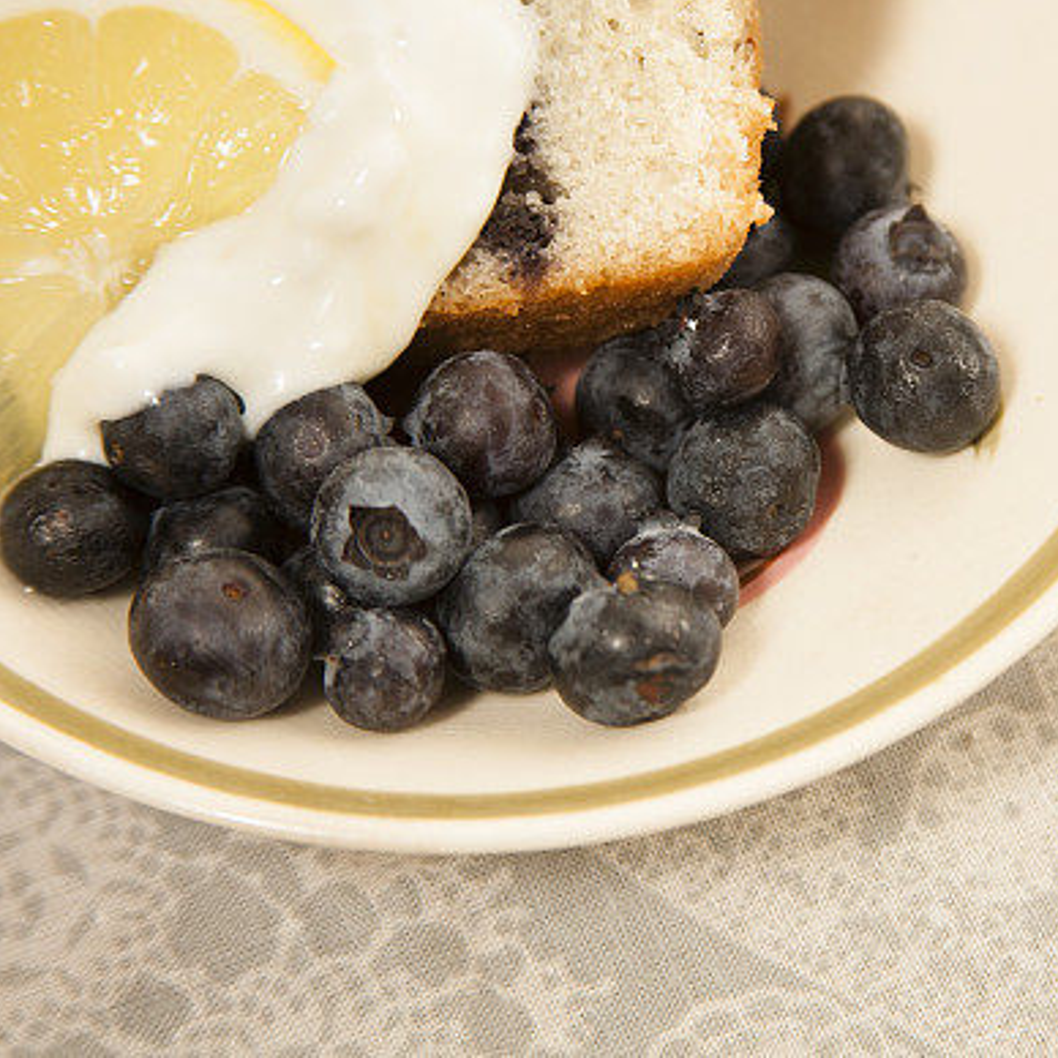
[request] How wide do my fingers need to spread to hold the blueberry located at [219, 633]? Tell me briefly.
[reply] My estimate is 1.6 centimetres.
